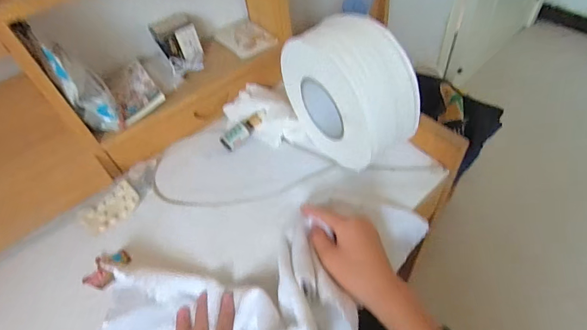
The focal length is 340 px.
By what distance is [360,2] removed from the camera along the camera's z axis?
27.18 inches

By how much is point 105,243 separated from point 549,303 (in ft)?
4.578

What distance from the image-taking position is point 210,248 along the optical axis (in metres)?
0.496

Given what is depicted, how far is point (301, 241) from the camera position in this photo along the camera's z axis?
0.448 metres

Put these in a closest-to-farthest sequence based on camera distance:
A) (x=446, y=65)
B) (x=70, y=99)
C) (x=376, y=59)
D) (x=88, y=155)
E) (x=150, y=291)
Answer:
(x=376, y=59)
(x=150, y=291)
(x=70, y=99)
(x=88, y=155)
(x=446, y=65)

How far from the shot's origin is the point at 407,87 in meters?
0.434

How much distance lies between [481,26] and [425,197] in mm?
1162

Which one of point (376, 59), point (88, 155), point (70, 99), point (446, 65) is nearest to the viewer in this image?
point (376, 59)

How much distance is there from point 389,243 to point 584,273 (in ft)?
3.603

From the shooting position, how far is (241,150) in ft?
1.993

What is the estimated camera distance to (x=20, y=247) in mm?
526

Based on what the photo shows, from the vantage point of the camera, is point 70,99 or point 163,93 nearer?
point 70,99

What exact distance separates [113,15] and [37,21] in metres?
0.122

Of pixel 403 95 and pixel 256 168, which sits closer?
pixel 403 95

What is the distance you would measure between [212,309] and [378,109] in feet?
1.039

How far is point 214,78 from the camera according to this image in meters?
0.634

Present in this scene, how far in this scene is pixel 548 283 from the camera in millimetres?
1188

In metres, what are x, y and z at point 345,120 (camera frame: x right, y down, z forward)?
(0.072, -0.061, 0.464)

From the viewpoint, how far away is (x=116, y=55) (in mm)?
609

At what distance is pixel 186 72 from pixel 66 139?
0.218 meters

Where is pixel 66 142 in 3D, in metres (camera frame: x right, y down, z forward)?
(-0.339, -0.034, 0.537)

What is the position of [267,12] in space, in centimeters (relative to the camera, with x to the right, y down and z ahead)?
(-4.9, -29.7, 66.2)

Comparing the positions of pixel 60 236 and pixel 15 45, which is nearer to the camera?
pixel 15 45
